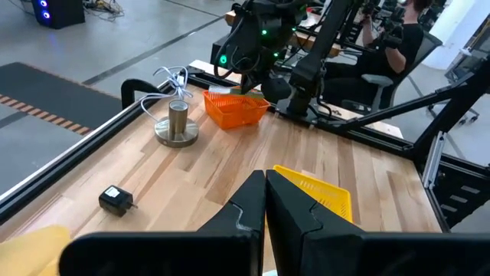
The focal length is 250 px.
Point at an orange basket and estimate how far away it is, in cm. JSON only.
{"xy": [233, 110], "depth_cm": 64.4}
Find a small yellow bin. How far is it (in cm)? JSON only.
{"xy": [332, 195], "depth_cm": 49.3}
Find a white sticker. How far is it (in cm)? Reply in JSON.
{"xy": [111, 192], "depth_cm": 39.4}
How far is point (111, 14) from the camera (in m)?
3.554
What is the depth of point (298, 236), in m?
0.061
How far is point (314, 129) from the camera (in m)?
0.755
